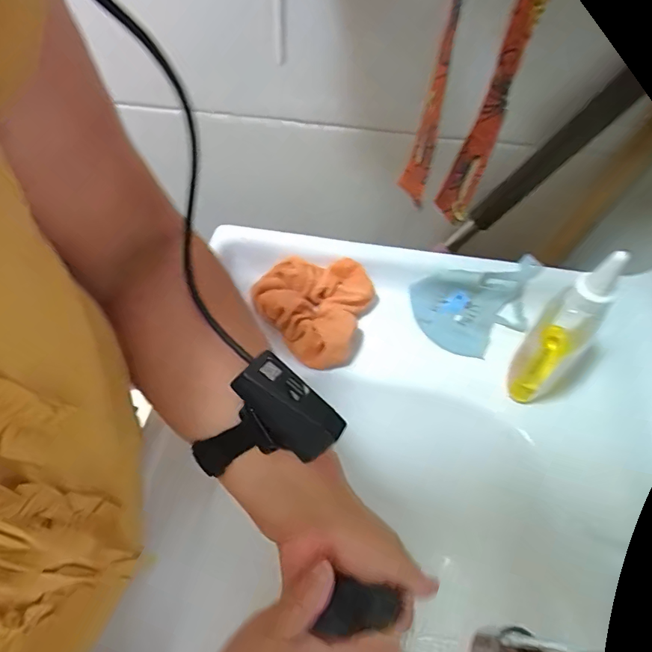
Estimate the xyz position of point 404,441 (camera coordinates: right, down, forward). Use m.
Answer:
(0.084, 0.122, 0.482)

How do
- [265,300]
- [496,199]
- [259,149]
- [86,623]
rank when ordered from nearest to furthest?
[86,623] < [265,300] < [496,199] < [259,149]

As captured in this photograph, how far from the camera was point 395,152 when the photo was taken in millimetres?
496

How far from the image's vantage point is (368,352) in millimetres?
471

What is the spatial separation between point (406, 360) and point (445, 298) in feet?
0.26

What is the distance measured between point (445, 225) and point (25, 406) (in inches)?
19.08

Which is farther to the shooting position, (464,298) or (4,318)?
(464,298)

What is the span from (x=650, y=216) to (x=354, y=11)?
1.528 feet

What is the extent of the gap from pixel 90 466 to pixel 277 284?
0.888 ft

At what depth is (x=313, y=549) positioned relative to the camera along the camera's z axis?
0.31 m

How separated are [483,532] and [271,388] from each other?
340 mm

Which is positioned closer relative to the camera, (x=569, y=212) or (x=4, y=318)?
(x=4, y=318)

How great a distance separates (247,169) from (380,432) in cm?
40.9

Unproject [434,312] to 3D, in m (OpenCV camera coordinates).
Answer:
(0.116, -0.014, 0.487)

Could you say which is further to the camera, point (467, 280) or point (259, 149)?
point (259, 149)

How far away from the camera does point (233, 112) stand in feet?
1.82

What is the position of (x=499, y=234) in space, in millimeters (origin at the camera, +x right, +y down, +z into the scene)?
(218, -115, 572)

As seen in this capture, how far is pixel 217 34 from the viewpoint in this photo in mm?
456

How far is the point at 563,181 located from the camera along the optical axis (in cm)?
50.7

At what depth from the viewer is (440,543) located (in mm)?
493

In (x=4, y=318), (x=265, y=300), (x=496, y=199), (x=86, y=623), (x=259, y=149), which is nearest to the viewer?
(x=4, y=318)

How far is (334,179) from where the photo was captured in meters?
0.59

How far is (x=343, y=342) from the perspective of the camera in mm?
435
